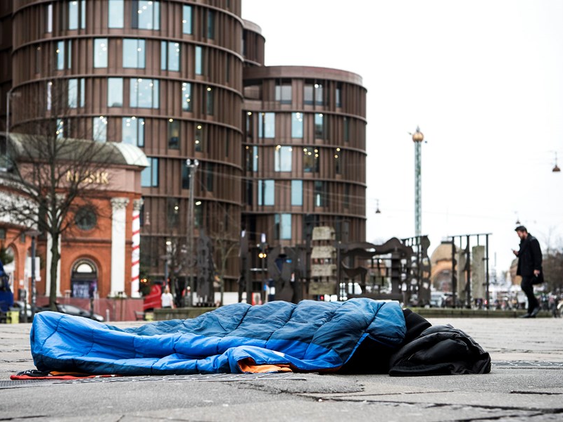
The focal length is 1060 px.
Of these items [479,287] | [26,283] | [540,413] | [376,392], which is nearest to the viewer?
[540,413]

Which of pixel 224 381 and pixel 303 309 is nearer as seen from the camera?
pixel 224 381

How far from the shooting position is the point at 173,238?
74999 mm

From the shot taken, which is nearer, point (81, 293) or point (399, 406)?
point (399, 406)

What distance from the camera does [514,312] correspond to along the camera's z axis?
1192 inches

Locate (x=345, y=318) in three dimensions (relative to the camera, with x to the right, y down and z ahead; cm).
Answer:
(43, 71, 702)

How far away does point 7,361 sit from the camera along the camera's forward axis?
848cm

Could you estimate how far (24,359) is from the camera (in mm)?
8709

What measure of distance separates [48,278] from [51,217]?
26.7 metres

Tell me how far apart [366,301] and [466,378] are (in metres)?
1.15

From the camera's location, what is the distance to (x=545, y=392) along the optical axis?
17.5ft

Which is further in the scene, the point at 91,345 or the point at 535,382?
the point at 91,345

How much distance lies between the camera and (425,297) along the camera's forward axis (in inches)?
1346

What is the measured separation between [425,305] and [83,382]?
30879mm

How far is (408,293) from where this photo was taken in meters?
33.9

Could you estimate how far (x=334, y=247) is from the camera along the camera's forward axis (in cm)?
3456

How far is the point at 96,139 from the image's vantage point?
153ft

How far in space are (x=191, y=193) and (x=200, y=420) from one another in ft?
190

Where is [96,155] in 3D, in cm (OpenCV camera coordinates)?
(-783, -236, 4454)

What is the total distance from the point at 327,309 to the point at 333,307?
0.23 feet

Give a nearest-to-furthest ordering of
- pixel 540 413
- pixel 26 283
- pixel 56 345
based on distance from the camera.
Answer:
pixel 540 413
pixel 56 345
pixel 26 283

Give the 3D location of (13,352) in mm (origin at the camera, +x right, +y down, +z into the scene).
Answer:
(-2437, 1287, 9551)

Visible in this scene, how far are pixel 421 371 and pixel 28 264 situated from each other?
161 feet
